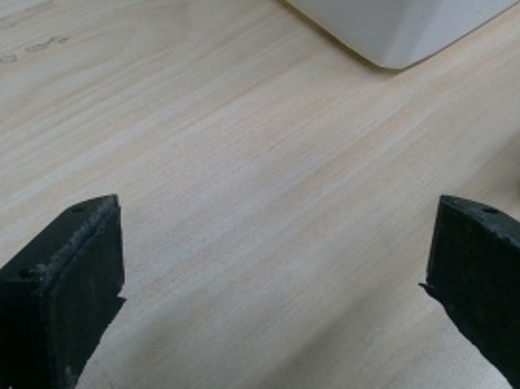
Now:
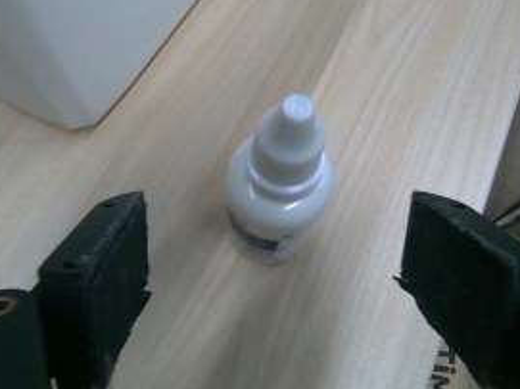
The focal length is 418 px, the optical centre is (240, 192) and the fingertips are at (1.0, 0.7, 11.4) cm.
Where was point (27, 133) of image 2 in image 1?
[329, 59]
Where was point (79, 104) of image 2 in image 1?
[417, 37]
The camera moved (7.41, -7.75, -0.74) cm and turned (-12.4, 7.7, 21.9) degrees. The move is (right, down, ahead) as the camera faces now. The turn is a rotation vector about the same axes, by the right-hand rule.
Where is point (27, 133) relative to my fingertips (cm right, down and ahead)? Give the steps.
Same point in image 1: (329, 59)
Lens distortion: small
Corrected for the turn = (329, 59) rotated by (12.4, -7.7, -21.9) degrees = (200, -61)
Disparity in y = -61 - 133 = -194 px
Pixels from centre = -61 - 192 = -253 px
Depth = (focal length × move down - pixels from centre × move ahead) / disparity = (418 × (-7.75) - (-253) × (-0.74)) / (-194) = (-3239.5 - 187.22) / (-194) = -3426.72 / (-194) = 17.7 cm
Right of the camera = (x - centre x) × depth / focal length = (27 - 240) × 17.7 / 418 = -9.0 cm
Down from the camera = (y - centre y) × depth / focal length = (133 - 192) × 17.7 / 418 = -2.5 cm
Offset = (right, down, depth) - fingertips = (-9.0, -2.5, 17.7) - (1.0, 0.7, 11.4) = (-10.0, -3.2, 6.3) cm
Would the fingertips close on that exact spot? no
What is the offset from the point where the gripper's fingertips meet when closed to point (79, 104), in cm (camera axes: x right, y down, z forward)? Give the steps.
Same point in image 1: (417, 37)
Lens distortion: small
Corrected for the turn = (417, 37) rotated by (12.4, -7.7, -21.9) degrees = (280, -118)
Disparity in y = -118 - 104 = -222 px
Pixels from centre = -118 - 192 = -310 px
Depth = (focal length × move down - pixels from centre × move ahead) / disparity = (418 × (-7.75) - (-310) × (-0.74)) / (-222) = (-3239.5 - 229.4) / (-222) = -3468.9 / (-222) = 15.6 cm
Right of the camera = (x - centre x) × depth / focal length = (79 - 240) × 15.6 / 418 = -6.0 cm
Down from the camera = (y - centre y) × depth / focal length = (104 - 192) × 15.6 / 418 = -3.3 cm
Offset = (right, down, depth) - fingertips = (-6.0, -3.3, 15.6) - (1.0, 0.7, 11.4) = (-7.0, -4.0, 4.2) cm
Would the fingertips close on that exact spot? no
